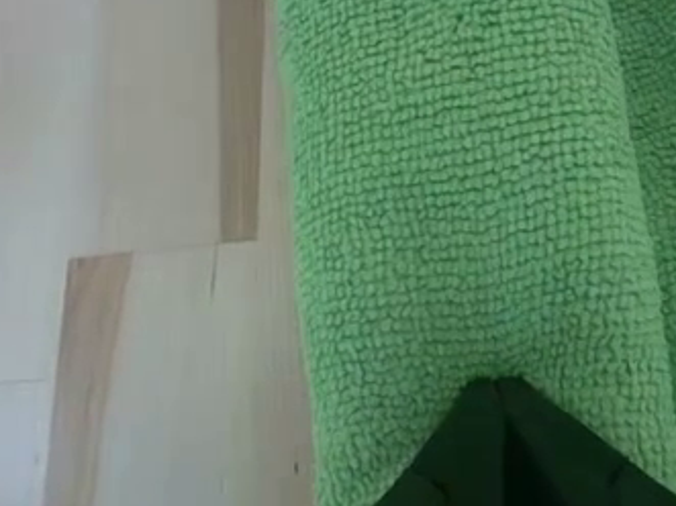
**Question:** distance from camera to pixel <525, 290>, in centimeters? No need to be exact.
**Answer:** Around 10 cm.

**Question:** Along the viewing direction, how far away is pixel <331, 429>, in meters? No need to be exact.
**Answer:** Around 0.10 m.

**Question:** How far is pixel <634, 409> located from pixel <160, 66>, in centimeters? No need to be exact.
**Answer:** Around 11 cm.

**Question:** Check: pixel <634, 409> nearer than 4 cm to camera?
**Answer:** No.

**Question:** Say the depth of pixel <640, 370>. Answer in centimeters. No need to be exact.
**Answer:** Around 9 cm.

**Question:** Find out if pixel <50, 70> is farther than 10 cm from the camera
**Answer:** Yes.

